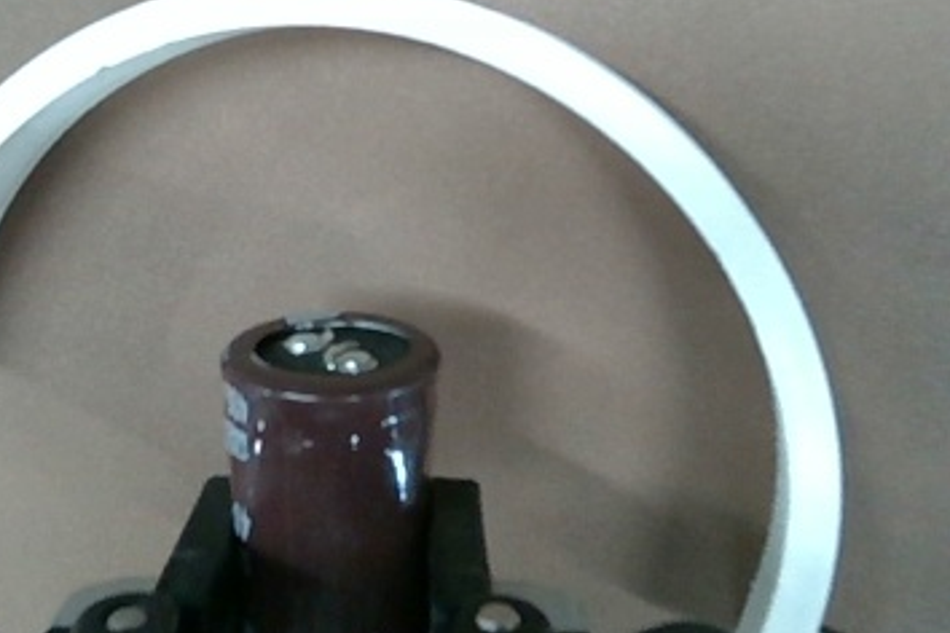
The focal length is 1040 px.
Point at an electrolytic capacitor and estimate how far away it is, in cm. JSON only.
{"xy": [331, 535], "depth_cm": 13.3}
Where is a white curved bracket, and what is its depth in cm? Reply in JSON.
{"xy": [342, 4], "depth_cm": 15.3}
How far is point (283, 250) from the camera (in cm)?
18.5
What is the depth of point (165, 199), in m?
0.188
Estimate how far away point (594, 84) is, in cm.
14.7
